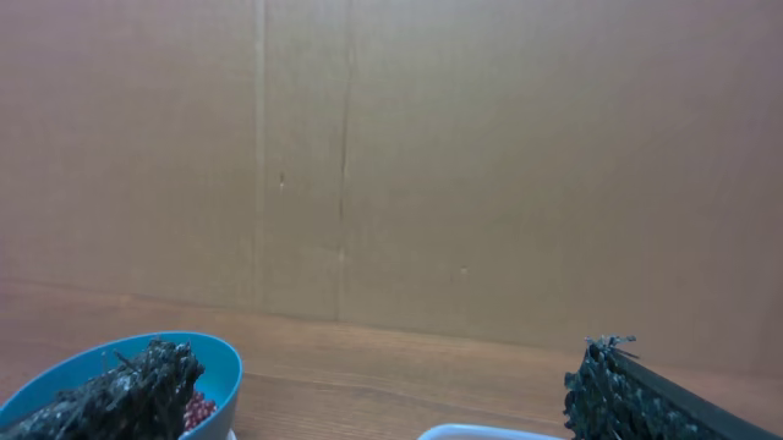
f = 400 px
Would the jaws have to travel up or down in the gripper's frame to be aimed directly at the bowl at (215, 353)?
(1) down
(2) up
1
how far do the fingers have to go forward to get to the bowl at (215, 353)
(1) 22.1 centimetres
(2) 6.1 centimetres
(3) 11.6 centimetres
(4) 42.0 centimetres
1
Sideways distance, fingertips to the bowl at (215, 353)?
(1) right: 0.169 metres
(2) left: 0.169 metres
2
